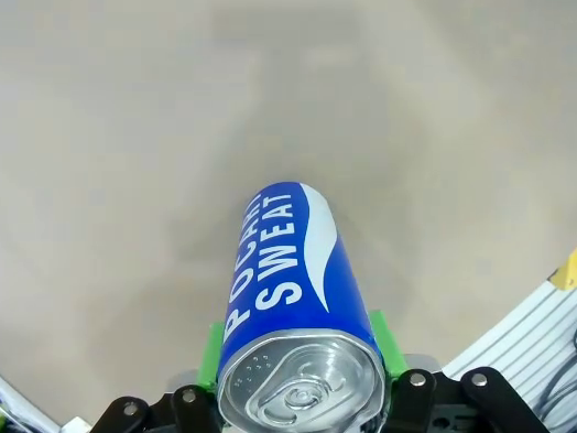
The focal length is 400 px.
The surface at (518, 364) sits 473 millimeters from the camera.
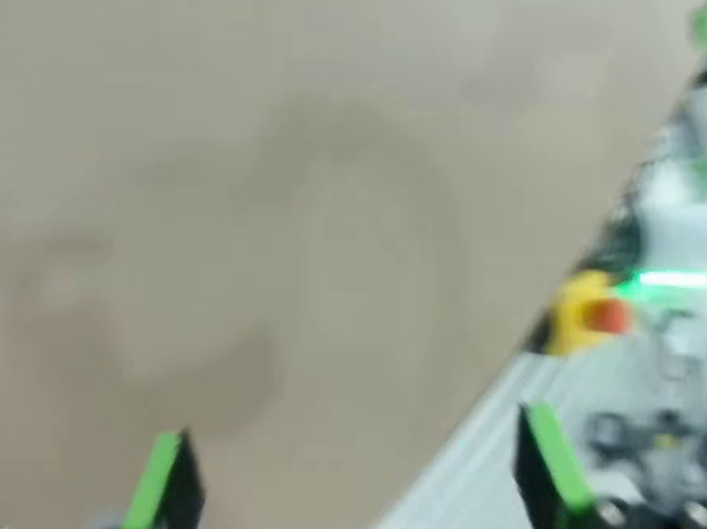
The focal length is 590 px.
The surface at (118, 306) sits 281 millimeters from the camera.
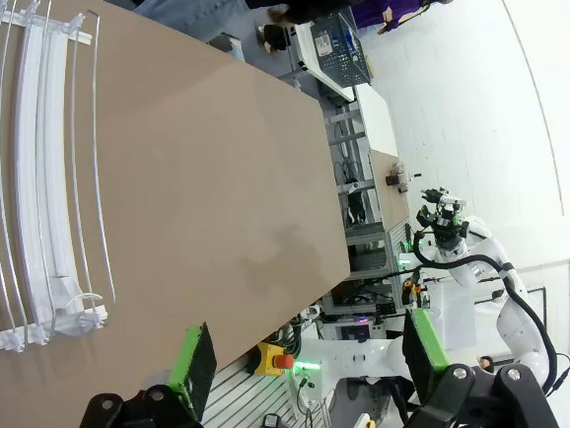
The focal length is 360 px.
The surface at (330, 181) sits 1125 millimeters from the camera.
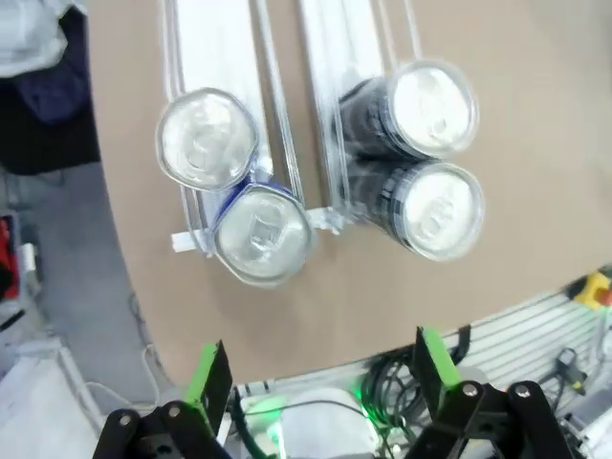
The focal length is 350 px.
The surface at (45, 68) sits 603 millimeters from the camera.
